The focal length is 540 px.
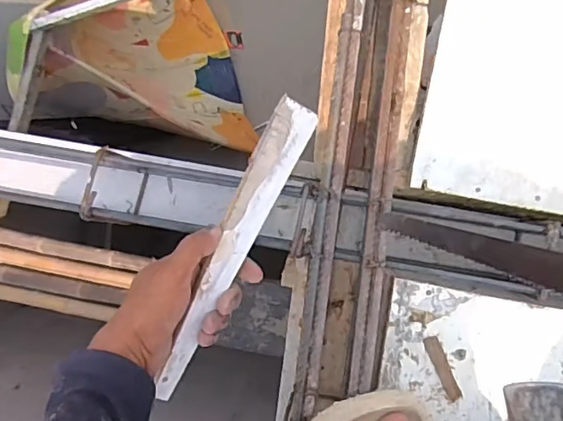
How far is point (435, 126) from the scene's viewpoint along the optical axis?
502 millimetres

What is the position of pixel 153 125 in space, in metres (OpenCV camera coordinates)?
(-0.680, -0.451, 2.886)

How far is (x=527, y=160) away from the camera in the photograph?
498 millimetres

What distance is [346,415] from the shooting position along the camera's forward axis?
0.46 m

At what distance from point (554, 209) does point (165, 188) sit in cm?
40.7

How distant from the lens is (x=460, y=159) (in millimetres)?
501

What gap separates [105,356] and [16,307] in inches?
80.84

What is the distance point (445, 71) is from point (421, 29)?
0.169 ft

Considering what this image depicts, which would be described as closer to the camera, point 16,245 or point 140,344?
point 140,344

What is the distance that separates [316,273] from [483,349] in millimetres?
168

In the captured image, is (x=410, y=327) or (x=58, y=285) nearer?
(x=410, y=327)

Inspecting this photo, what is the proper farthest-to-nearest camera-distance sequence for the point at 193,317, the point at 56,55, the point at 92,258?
1. the point at 56,55
2. the point at 92,258
3. the point at 193,317

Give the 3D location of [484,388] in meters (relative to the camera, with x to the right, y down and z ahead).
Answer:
(0.186, 0.164, 0.497)

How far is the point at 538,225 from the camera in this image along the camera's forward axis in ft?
1.59

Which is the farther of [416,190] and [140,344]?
[416,190]

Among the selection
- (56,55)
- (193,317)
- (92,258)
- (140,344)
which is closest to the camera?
(140,344)

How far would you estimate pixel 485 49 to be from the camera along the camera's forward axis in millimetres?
499

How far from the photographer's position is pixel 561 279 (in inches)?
18.30

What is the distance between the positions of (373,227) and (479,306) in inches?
4.81

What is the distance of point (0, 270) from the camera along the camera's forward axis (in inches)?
81.40

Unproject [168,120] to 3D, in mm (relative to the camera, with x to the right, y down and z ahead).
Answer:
(-582, -461, 2782)

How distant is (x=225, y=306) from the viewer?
0.48 meters

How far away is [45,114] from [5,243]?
791 mm
